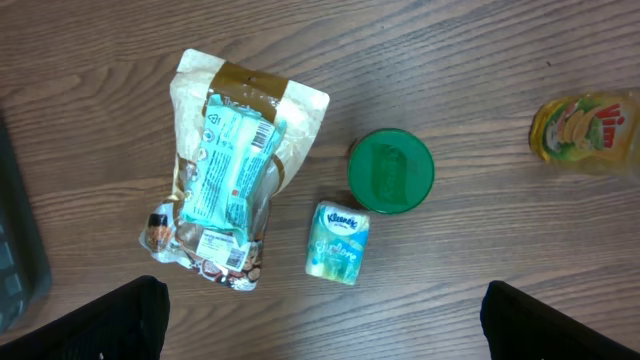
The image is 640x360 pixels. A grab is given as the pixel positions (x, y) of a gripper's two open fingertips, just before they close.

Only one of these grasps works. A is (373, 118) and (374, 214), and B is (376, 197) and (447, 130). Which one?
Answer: A

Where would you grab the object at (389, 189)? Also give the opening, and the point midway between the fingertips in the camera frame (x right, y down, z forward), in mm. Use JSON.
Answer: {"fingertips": [[342, 193], [433, 140]], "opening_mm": 87, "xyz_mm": [56, -11, 274]}

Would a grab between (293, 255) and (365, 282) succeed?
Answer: Yes

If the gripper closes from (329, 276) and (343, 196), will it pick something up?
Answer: No

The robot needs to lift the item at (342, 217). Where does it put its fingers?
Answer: [[301, 229], [374, 246]]

